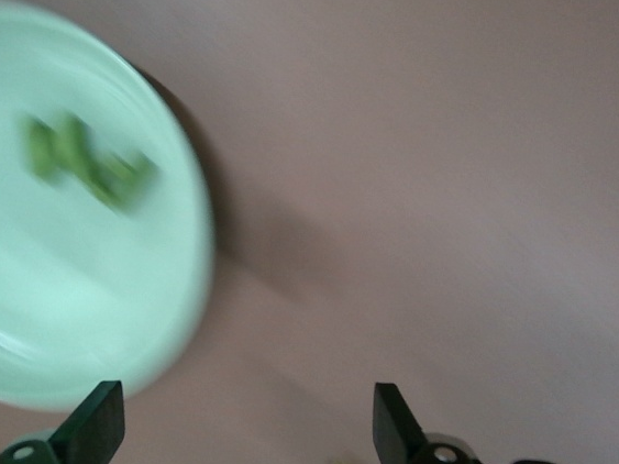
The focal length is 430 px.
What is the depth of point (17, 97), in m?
0.217
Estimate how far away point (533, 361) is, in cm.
22.2
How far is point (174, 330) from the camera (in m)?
0.214
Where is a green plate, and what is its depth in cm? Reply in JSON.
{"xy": [52, 208], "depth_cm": 22.9}
